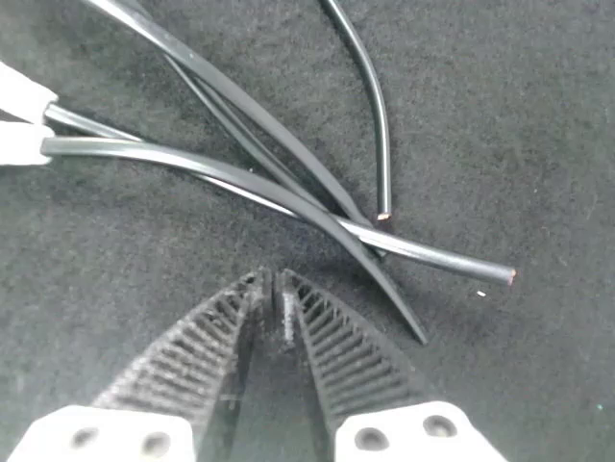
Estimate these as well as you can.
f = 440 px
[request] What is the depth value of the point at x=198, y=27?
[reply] The camera is 12.9cm from the point at x=198, y=27.
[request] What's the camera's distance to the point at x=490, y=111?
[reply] Close to 14.1cm.
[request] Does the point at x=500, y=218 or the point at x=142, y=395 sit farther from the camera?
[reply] The point at x=500, y=218 is further.
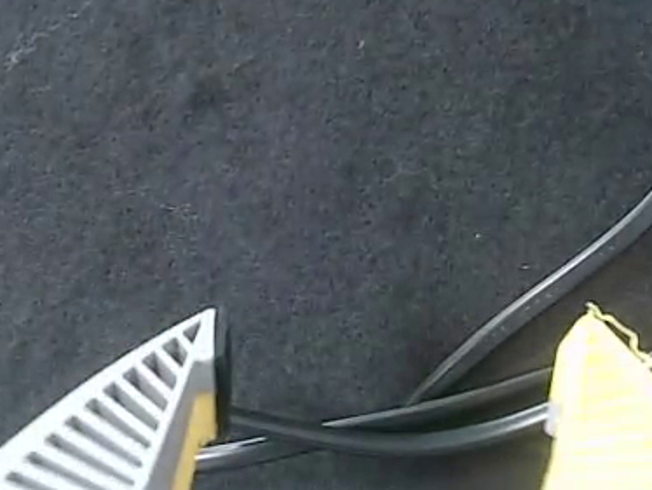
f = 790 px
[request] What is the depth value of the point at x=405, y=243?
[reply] The camera is 18.0cm from the point at x=405, y=243.
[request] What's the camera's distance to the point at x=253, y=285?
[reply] Close to 18.2cm.
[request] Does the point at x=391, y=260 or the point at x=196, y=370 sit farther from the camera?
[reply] The point at x=391, y=260 is further.
